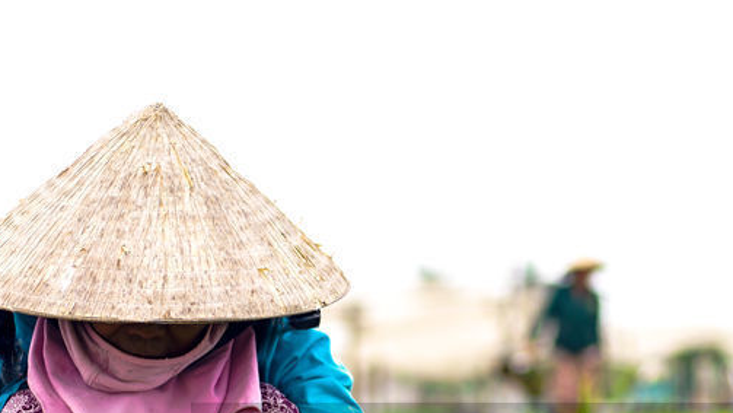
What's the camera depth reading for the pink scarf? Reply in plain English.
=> The depth is 1.91 m.
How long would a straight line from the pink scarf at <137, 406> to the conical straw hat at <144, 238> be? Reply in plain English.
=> The distance is about 0.20 m.
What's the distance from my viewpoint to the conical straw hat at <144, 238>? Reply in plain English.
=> The camera is 1.81 m from the conical straw hat at <144, 238>.
